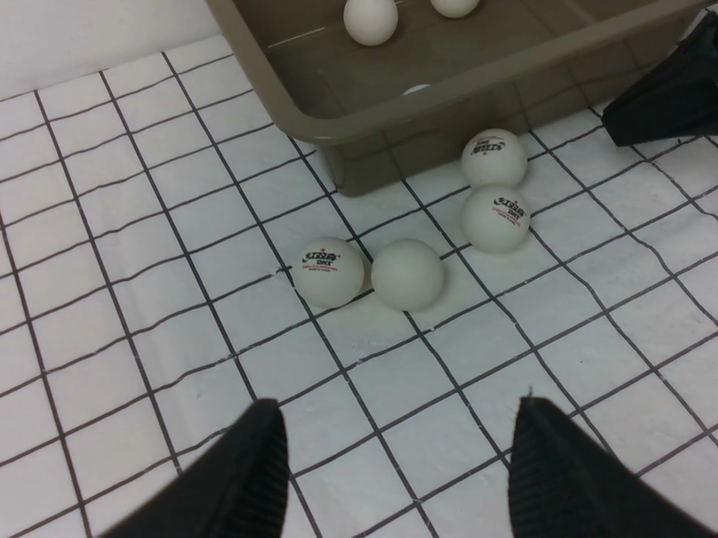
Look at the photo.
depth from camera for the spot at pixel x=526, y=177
43.0 centimetres.
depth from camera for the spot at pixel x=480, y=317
37.3 centimetres.
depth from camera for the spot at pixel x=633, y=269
38.4 centimetres.
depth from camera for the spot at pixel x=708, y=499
31.0 centimetres.
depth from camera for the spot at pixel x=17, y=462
34.2 centimetres.
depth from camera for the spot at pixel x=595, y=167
43.1 centimetres.
